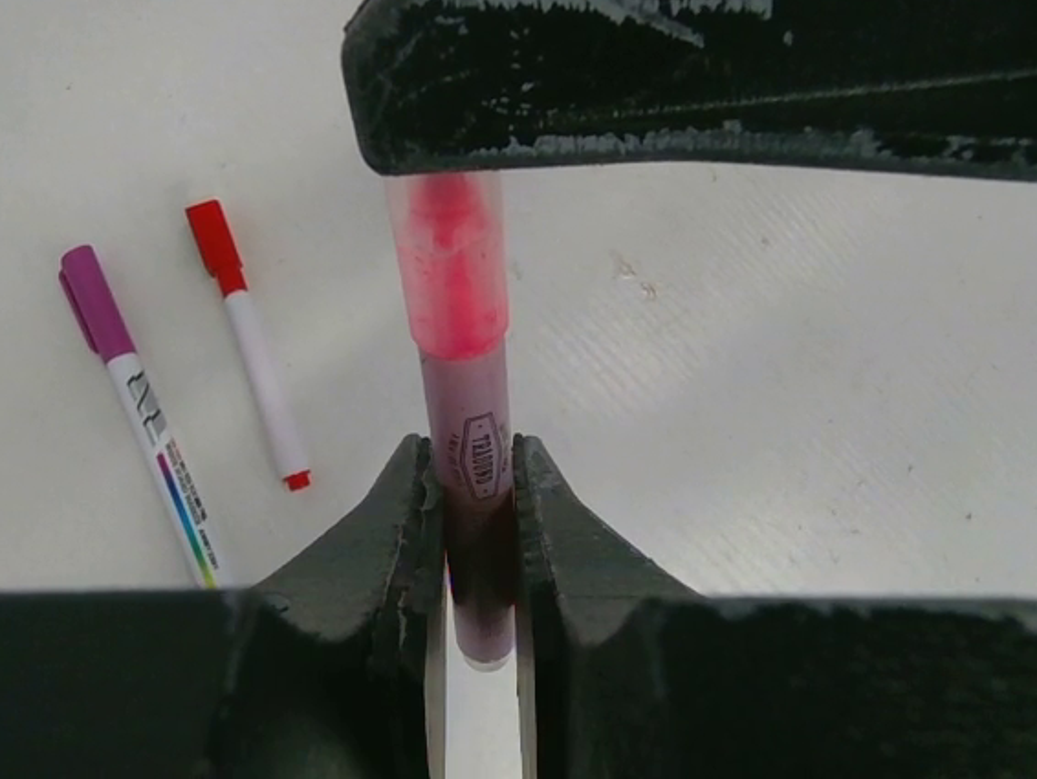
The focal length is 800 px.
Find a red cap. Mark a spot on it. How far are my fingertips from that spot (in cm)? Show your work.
Where the fingertips would meet: at (486, 444), depth ~ 14.9 cm
Red cap: at (206, 215), depth ~ 27.6 cm
Forward = object depth - fingertip depth = 27.6 - 14.9 = 12.7 cm
Right of the fingertips ~ -9.9 cm
Down from the fingertips ~ -6.4 cm
Distance = sqrt(forward**2 + right**2 + down**2) = sqrt(12.7**2 + (-9.9)**2 + (-6.4)**2) = 17.3 cm
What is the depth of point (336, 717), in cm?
5.2
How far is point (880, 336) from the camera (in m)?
0.318
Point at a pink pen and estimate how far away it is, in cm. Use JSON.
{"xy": [447, 228], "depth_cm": 9.3}
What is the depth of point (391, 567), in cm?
8.2
